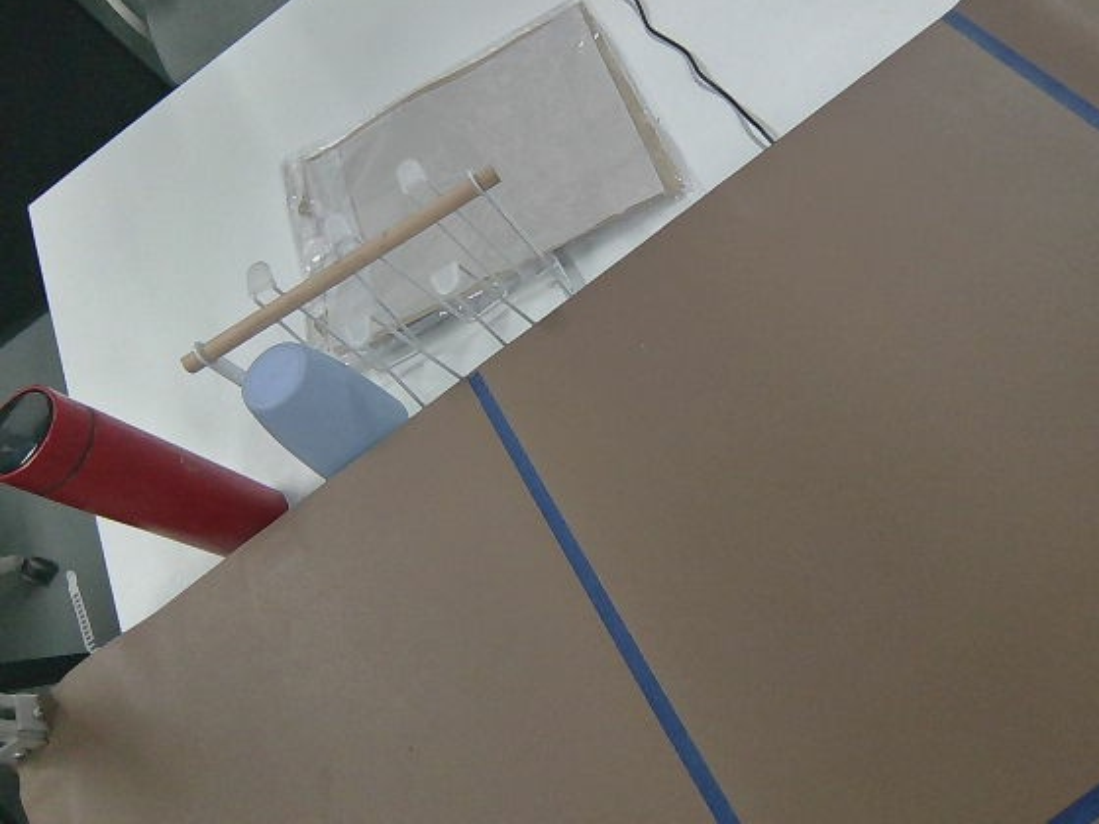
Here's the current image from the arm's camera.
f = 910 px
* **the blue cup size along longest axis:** 3.8 in
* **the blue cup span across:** 2.7 in
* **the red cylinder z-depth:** 23.7 in
